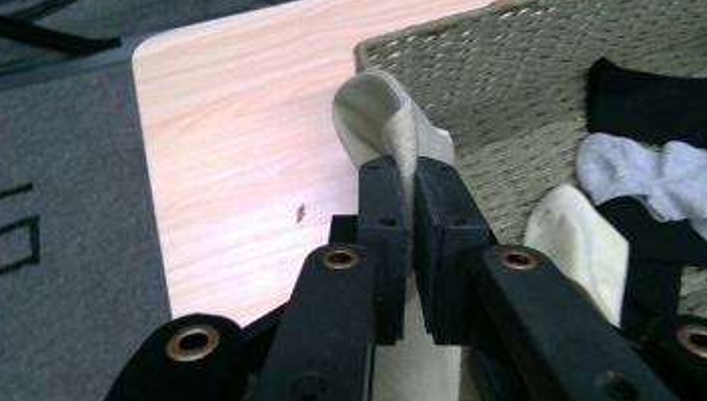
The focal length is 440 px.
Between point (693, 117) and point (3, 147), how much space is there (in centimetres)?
140.7

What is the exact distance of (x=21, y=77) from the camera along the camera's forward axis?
1.208 m

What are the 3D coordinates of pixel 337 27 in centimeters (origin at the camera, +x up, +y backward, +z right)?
(17.1, -42.8, -1.5)

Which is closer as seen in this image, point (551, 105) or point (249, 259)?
point (249, 259)

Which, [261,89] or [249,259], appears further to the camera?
[261,89]

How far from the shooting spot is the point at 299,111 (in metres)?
0.392

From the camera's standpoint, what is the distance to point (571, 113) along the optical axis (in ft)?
1.223

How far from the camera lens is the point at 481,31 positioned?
11.39 inches

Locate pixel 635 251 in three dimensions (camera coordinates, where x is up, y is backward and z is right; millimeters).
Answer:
(-38, -311, 210)

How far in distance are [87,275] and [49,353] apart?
0.169 metres

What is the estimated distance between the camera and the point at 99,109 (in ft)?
3.807

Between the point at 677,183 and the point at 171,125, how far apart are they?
1.376 feet

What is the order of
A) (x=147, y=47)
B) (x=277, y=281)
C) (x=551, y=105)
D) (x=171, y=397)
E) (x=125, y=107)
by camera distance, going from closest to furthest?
(x=171, y=397) → (x=277, y=281) → (x=551, y=105) → (x=147, y=47) → (x=125, y=107)

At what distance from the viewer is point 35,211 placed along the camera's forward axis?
1.060 m

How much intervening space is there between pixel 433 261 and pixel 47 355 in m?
1.119

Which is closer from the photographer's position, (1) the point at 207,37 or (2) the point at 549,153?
(2) the point at 549,153

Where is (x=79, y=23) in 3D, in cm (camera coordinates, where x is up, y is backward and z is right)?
(51.3, -128.2, -79.2)

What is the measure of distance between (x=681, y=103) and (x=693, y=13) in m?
0.078

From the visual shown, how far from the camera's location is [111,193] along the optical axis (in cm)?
106.9

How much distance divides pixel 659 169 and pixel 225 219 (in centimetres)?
35.2

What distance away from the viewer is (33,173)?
109.9 centimetres

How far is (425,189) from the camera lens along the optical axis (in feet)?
0.323

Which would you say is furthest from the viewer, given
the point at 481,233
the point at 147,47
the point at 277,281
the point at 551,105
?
the point at 147,47
